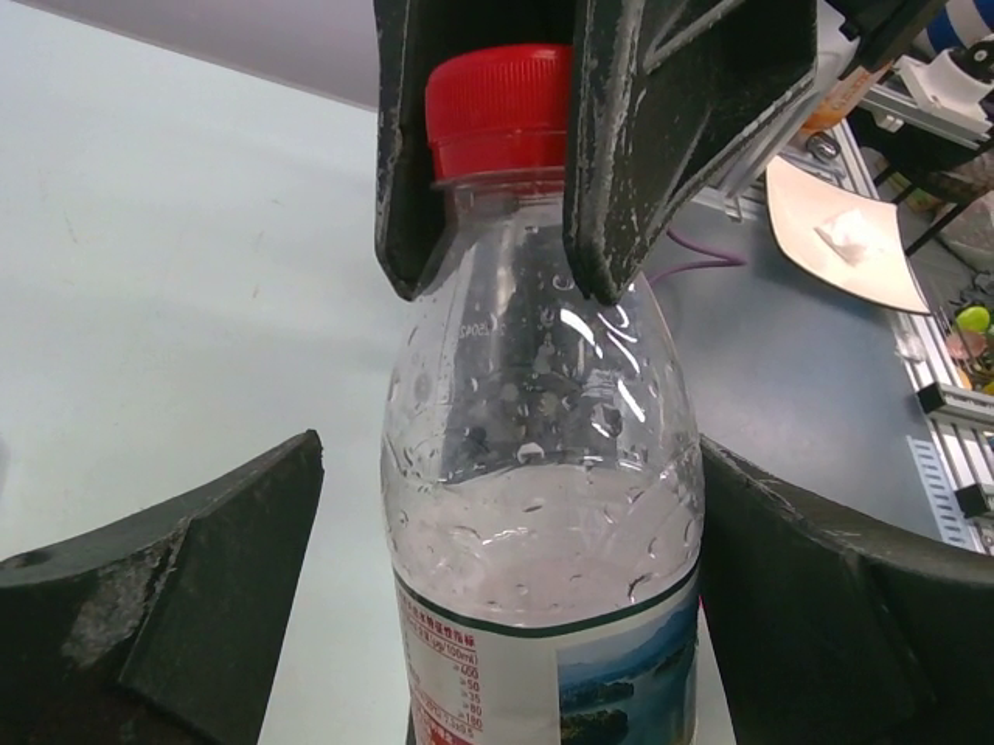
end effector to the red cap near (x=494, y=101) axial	1.1 centimetres.
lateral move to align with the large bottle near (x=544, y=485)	0.8 centimetres to the right.
